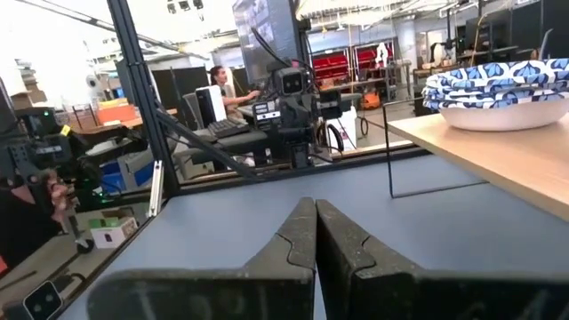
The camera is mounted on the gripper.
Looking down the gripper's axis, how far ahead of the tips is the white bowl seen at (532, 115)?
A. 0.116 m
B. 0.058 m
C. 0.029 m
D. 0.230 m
D

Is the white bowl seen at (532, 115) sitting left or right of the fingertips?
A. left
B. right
B

